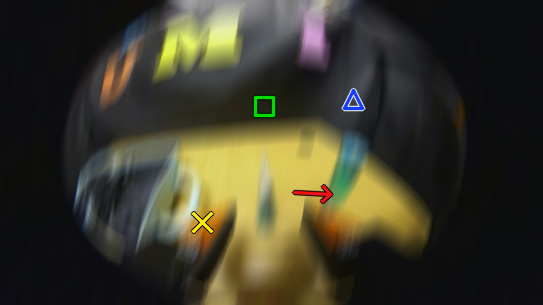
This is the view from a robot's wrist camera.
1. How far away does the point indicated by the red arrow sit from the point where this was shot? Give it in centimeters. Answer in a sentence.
It's 16.5 centimeters away.
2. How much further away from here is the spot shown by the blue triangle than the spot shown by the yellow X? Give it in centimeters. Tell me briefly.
Looks like 38.0 centimeters.
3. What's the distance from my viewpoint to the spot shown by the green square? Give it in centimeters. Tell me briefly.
45.4 centimeters from the camera.
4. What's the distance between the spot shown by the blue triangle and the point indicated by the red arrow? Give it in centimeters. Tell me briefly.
About 54.3 centimeters apart.
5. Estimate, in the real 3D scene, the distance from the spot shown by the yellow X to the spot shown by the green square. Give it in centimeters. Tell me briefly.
Best guess: 44.7 centimeters.
